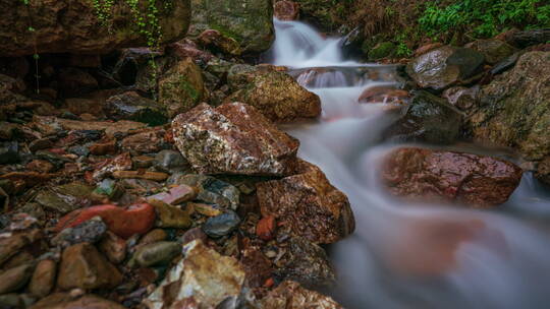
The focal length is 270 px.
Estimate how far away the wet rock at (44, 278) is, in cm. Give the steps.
Endpoints: (50, 259), (37, 297)
True span ≈ 19.1 cm
Apparent span = √((50 - 37)² + (297 - 259)²) = 40 px
Distance = focal length · true span / apparent span = 270 · 19.1 / 40 = 128.9 cm
